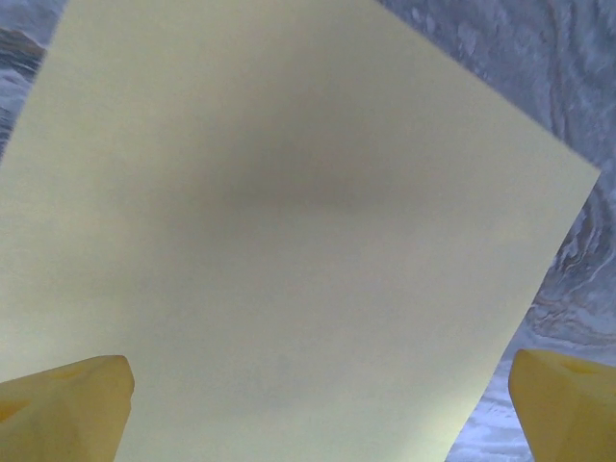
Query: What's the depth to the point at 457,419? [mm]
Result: About 169 mm.
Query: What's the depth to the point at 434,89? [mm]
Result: About 132 mm.
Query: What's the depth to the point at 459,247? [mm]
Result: About 149 mm.
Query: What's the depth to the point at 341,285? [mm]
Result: About 138 mm.
